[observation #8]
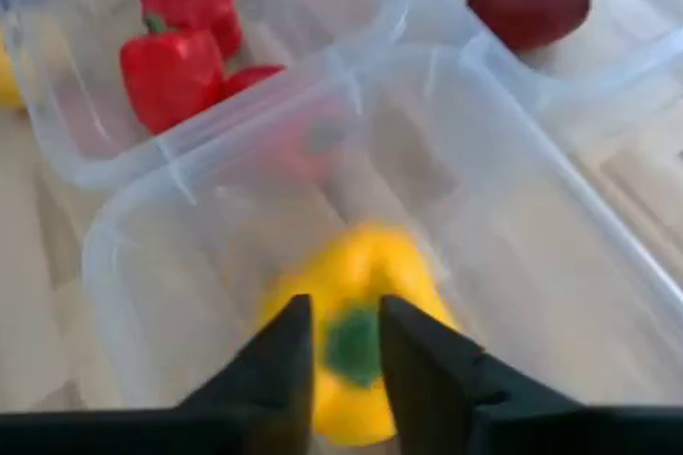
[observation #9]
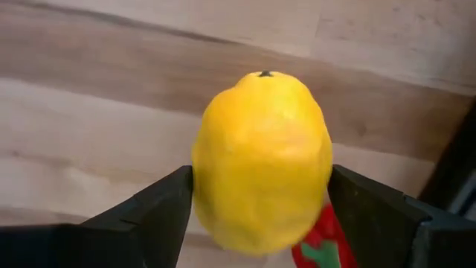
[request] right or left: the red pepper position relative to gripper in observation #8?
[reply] Left
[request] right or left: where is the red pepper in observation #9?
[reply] Right
